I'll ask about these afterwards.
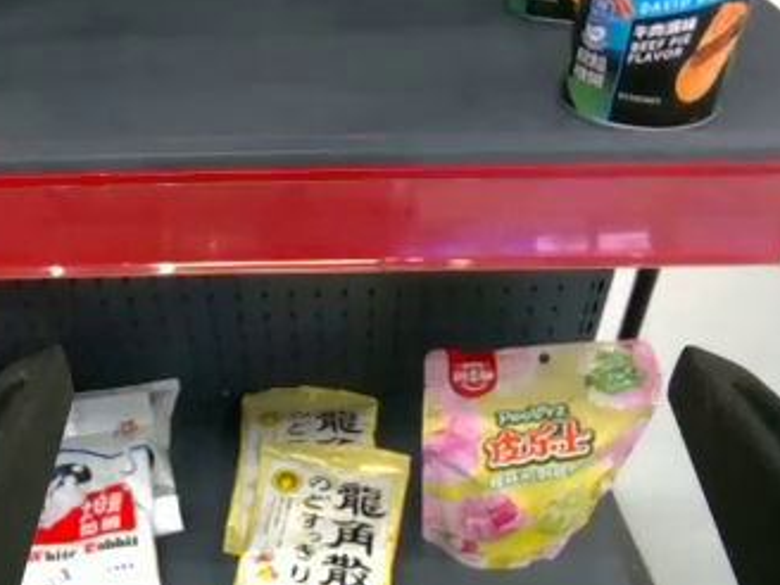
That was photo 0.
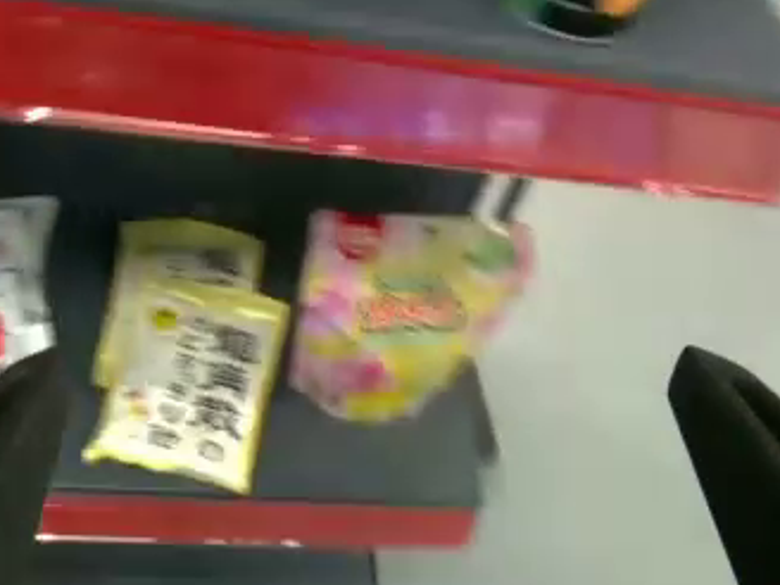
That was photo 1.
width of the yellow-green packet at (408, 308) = 15.4 cm
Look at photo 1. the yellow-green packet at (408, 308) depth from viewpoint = 60.3 cm
